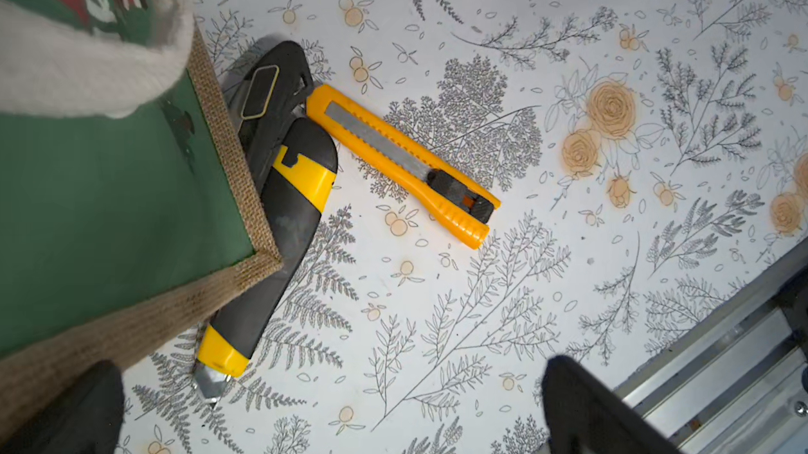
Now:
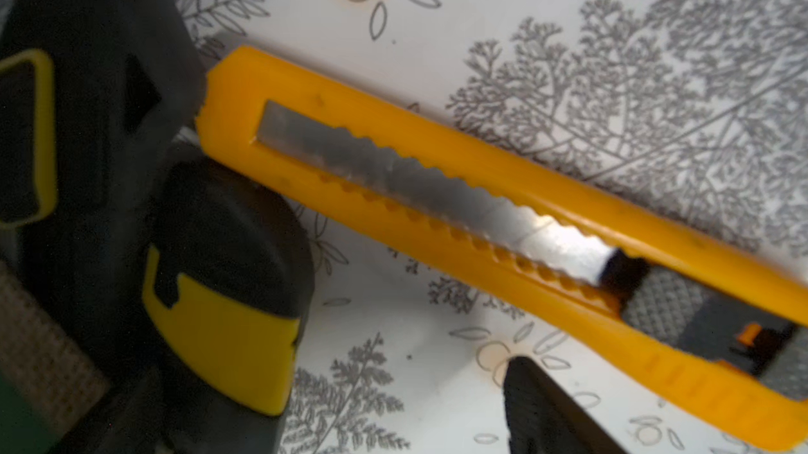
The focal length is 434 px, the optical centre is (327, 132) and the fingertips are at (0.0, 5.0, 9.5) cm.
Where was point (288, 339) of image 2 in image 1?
[331, 180]
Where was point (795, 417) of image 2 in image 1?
[482, 229]
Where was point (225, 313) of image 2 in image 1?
[307, 164]
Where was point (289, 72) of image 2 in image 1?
[338, 94]
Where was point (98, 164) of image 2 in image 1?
[280, 103]
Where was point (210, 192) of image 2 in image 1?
[308, 126]
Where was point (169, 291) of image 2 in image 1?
[290, 161]
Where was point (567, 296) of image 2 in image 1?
[415, 181]
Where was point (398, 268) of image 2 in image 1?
[361, 176]
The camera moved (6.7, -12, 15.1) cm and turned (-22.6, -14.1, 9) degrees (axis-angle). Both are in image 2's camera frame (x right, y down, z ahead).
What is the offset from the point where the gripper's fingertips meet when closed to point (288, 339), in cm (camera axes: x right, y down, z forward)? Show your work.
Match in image 1: (331, 180)
Lens distortion: small
Without the rotation = (331, 180) rotated by (22.6, 14.1, -9) degrees = (437, -7)
Shift in y = -7 − 339 = -346 px
Pixels from centre = -7 − 132 = -139 px
Depth = (focal length × move down − pixels from centre × move ahead) / shift = (434 × (-12) − (-139) × 15.1) / (-346) = (-5208 − (-2098.9)) / (-346) = -3109.1 / (-346) = 9.0 cm
Right of the camera ≈ -0.8 cm
Down from the camera ≈ 4.0 cm
From the fingertips = (right, down, depth) − fingertips = (-0.8, 4.0, 9.0) − (0.0, 5.0, 9.5) = (-0.8, -1.0, -0.5) cm
Would the fingertips close on that exact spot? maybe
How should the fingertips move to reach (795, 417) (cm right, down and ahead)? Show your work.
Match in image 1: (482, 229)
Lens distortion: small
Without the rotation = (482, 229) rotated by (22.6, 14.1, -9) degrees = (619, 18)
Shift in y = 18 − 417 = -399 px
Pixels from centre = 18 − 132 = -114 px
Depth = (focal length × move down − pixels from centre × move ahead) / shift = (434 × (-12) − (-114) × 15.1) / (-399) = (-5208 − (-1721.4)) / (-399) = -3486.6 / (-399) = 8.7 cm
Right of the camera ≈ 9.4 cm
Down from the camera ≈ 5.4 cm
From the fingertips = (right, down, depth) − fingertips = (9.4, 5.4, 8.7) − (0.0, 5.0, 9.5) = (9.4, 0.4, -0.8) cm
Would the fingertips close on that exact spot? no
